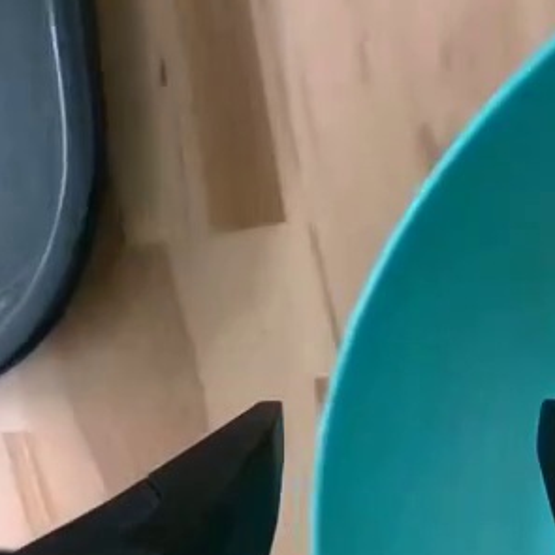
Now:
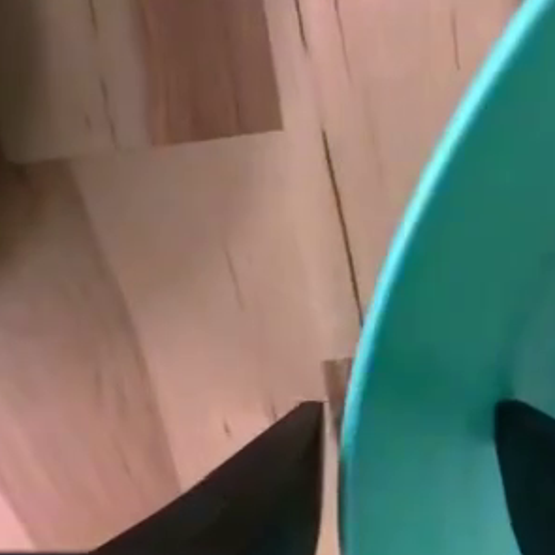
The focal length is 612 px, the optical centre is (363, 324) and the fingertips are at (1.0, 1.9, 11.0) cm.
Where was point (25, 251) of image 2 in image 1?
[135, 310]
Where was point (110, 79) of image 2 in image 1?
[190, 195]
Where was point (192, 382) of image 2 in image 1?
[230, 397]
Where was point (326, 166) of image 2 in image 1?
[311, 247]
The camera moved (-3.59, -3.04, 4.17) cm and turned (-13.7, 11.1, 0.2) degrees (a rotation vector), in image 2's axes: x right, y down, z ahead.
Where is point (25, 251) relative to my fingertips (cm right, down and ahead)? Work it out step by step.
Match in image 1: (135, 310)
Lens distortion: small
Corrected for the turn = (135, 310) rotated by (13.7, -11.1, -0.2) degrees = (-25, 151)
Shift in y = 151 − 251 = -100 px
Pixels from centre = 151 − 324 = -173 px
Depth = (focal length × move down − pixels from centre × move ahead) / shift = (612 × (-3.04) − (-173) × 4.17) / (-100) = (-1860.48 − (-721.41)) / (-100) = -1139.07 / (-100) = 11.4 cm
Right of the camera = (x − centre x) × depth / focal length = (25 − 363) × 11.4 / 612 = -6.3 cm
Down from the camera = (y − centre y) × depth / focal length = (251 − 324) × 11.4 / 612 = -1.4 cm
Offset = (right, down, depth) − fingertips = (-6.3, -1.4, 11.4) − (1.0, 1.9, 11.0) = (-7.3, -3.3, 0.4) cm
Is that point where the fingertips would close? no
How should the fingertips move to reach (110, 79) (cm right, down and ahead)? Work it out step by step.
Match in image 1: (190, 195)
Lens distortion: small
Corrected for the turn = (190, 195) rotated by (13.7, -11.1, -0.2) degrees = (28, 13)
Shift in x = 28 − 110 = -82 px
Pixels from centre = 28 − 363 = -335 px
Depth = (focal length × move right − pixels from centre × move ahead) / shift = (612 × (-3.59) − (-335) × 4.17) / (-82) = (-2197.08 − (-1396.95)) / (-82) = -800.13 / (-82) = 9.8 cm
Right of the camera = (x − centre x) × depth / focal length = (110 − 363) × 9.8 / 612 = -4.1 cm
Down from the camera = (y − centre y) × depth / focal length = (79 − 324) × 9.8 / 612 = -3.9 cm
Offset = (right, down, depth) − fingertips = (-4.1, -3.9, 9.8) − (1.0, 1.9, 11.0) = (-5.1, -5.8, -1.2) cm
Is that point where the fingertips would close? no
